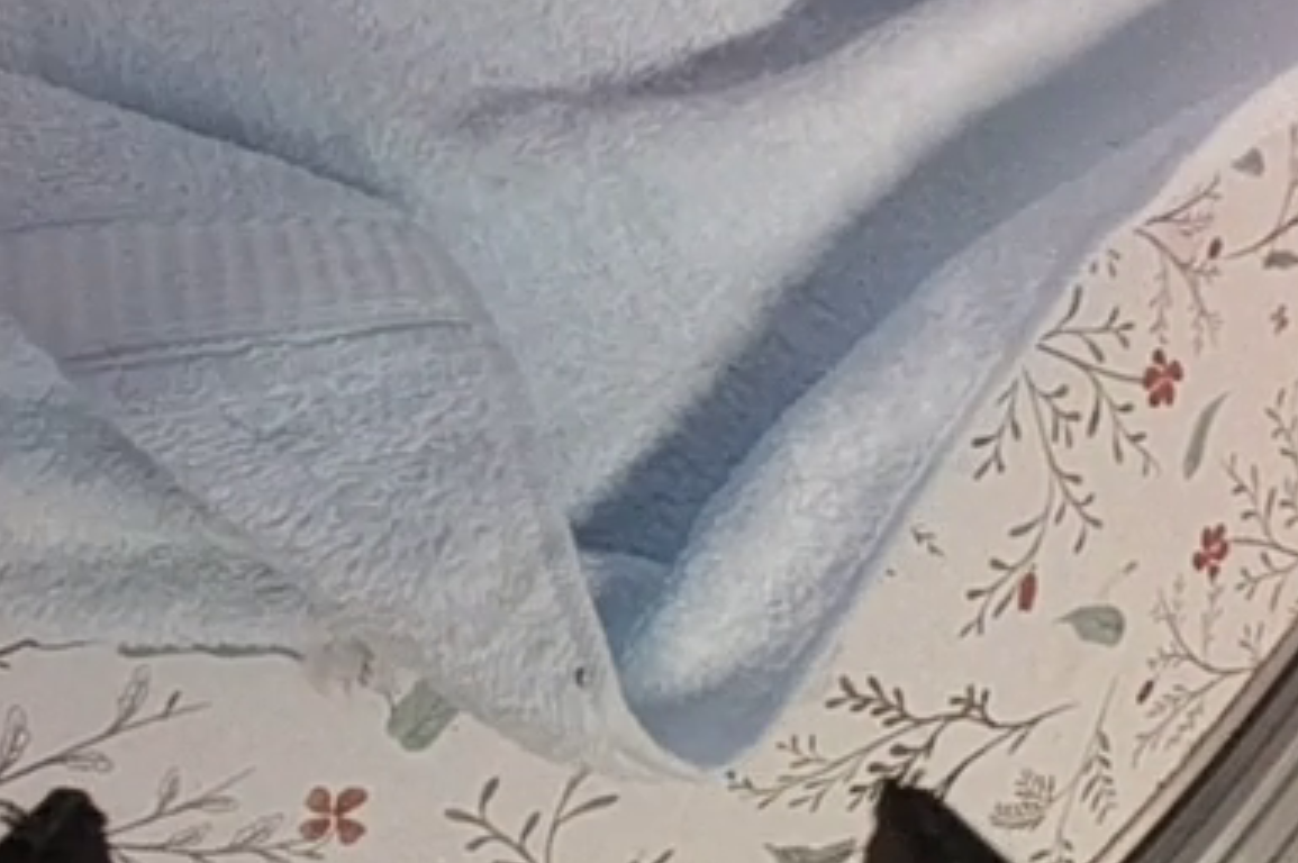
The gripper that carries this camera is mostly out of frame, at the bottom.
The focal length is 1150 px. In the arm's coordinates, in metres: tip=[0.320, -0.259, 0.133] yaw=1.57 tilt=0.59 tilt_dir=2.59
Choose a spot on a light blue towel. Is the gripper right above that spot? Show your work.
Light blue towel: at (406, 119)
Where the gripper would land: (276, 573)
Error right in the image ≈ 0.026 m
Error up in the image ≈ 0.088 m
Image right, in the arm's axes = (cos(yaw), sin(yaw)) = (cos(1.57), sin(1.57)) = (0.001, 1.000)
Image up, in the arm's axes = (-sin(yaw), cos(yaw)) = (-1.000, 0.001)
Move = error right * image right + error up * image up = 0.026 * (0.001, 1.000) + 0.088 * (-1.000, 0.001) = (-0.088, 0.026) m
Target = tip + move = (0.320, -0.259) + (-0.088, 0.026) = (0.232, -0.233) m
Length of the move = sqrt((-0.088)^2 + 0.026^2) = 0.092 m
Lined up (within 0.02 m)? 0.092 >= 0.02, so no
